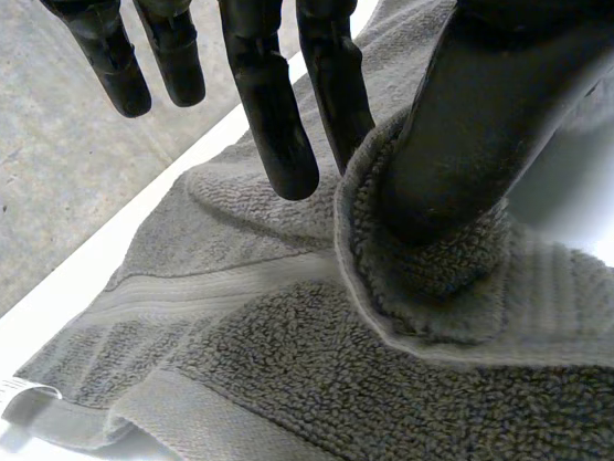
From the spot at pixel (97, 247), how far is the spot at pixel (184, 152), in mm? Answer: 205 mm
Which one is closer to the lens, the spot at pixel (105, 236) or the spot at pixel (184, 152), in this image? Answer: the spot at pixel (105, 236)
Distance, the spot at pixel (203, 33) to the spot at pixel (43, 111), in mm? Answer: 273 mm
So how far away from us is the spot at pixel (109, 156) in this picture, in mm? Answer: 638 mm
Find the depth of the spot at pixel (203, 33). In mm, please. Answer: 705 mm
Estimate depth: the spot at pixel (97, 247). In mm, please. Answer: 582 mm
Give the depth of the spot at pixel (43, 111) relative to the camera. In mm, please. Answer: 587 mm
